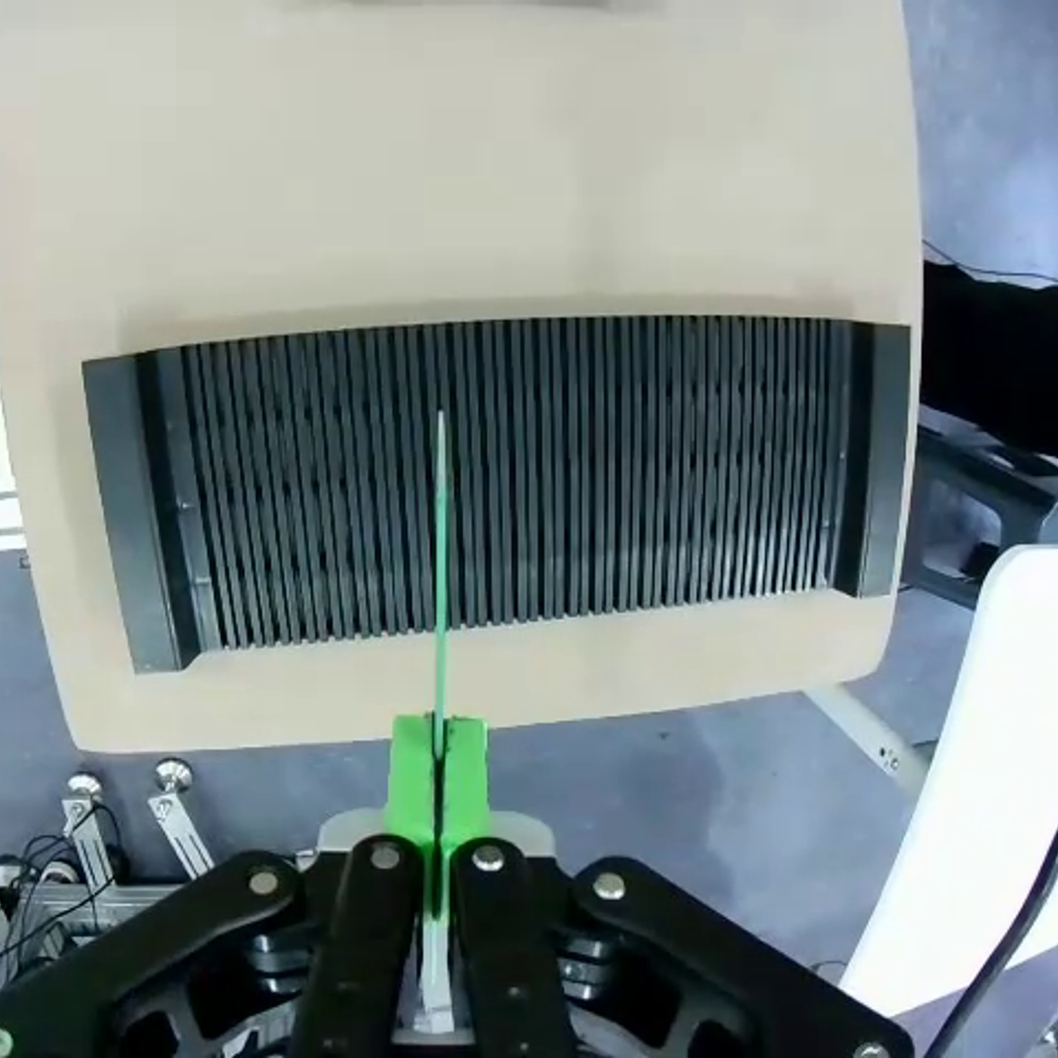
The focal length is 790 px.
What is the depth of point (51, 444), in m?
0.427
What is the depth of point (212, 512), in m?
0.427
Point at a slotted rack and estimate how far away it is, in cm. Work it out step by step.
Location: (600, 474)
Endpoints: (491, 319), (524, 622)
Apparent span = √((524 - 491)² + (622 - 319)²) = 305 px
Physical span ≈ 17.7 cm
Depth = focal length · physical span / apparent span = 790 · 17.7 / 305 = 45.8 cm
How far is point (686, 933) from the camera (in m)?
0.089
